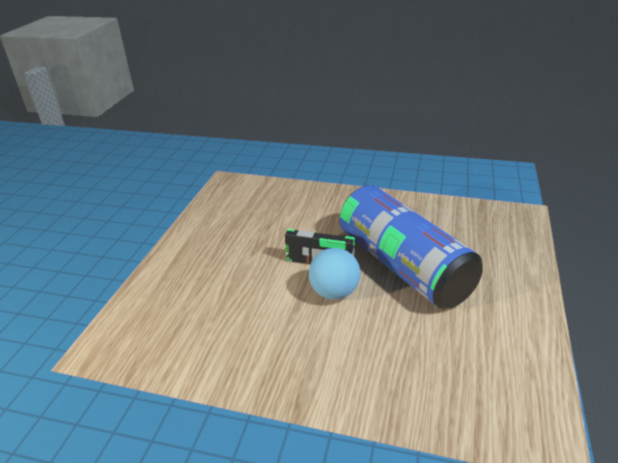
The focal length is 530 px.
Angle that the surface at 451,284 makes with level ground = 89°
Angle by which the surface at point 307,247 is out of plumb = 0°
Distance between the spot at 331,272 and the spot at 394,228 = 7 centimeters
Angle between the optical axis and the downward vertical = 54°
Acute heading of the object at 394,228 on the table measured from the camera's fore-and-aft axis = 31°
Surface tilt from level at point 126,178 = 0°
